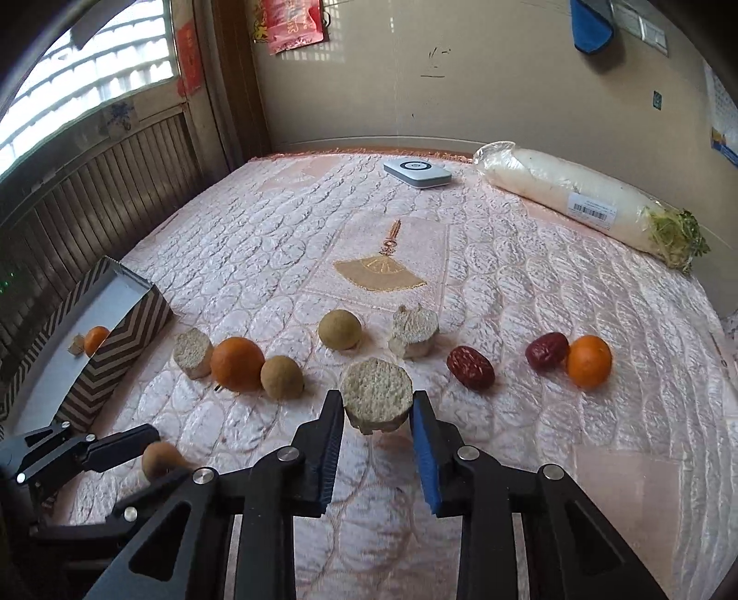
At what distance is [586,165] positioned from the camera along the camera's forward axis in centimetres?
44.2

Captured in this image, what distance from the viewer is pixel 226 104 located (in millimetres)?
482

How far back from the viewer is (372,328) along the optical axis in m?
0.182

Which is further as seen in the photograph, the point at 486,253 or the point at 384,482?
the point at 486,253

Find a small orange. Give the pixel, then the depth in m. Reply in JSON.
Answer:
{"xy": [589, 360], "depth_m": 0.124}

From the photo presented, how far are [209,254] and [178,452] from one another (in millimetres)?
220

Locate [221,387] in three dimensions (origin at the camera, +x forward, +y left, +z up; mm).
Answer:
(160, 95, -38)

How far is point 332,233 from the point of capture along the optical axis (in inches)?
10.27

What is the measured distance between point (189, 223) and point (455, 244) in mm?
370

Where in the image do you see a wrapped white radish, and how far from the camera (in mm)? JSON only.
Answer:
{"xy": [586, 201], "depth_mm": 222}

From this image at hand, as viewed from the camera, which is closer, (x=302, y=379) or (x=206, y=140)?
(x=302, y=379)

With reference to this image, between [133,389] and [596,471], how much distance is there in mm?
312

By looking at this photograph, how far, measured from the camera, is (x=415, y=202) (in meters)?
0.295

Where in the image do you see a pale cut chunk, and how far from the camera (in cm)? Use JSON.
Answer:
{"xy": [377, 397], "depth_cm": 11.1}

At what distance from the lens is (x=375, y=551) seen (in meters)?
0.097

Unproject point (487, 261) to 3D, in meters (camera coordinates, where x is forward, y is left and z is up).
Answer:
(0.218, -0.097, 0.056)

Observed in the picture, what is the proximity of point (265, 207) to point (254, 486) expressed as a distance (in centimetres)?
34.7

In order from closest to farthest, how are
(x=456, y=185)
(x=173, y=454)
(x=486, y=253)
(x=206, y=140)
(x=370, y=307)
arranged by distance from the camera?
(x=173, y=454)
(x=370, y=307)
(x=486, y=253)
(x=456, y=185)
(x=206, y=140)

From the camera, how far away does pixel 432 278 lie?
20.9 centimetres

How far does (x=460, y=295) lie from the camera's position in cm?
19.6
